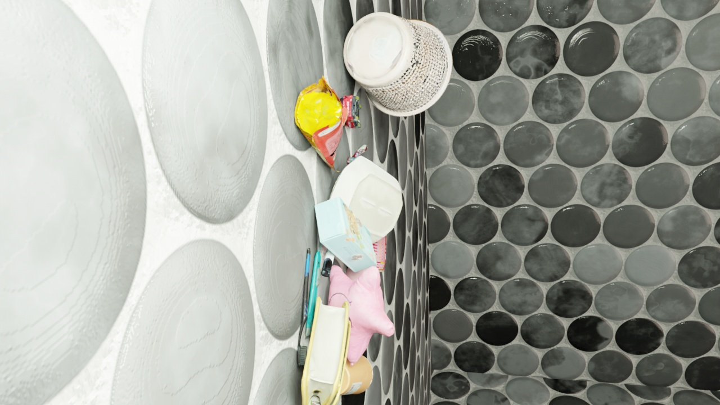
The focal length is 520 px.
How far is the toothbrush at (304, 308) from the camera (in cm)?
83.2
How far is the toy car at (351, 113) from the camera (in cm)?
105.1
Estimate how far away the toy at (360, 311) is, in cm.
91.2
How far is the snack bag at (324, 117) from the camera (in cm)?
88.6
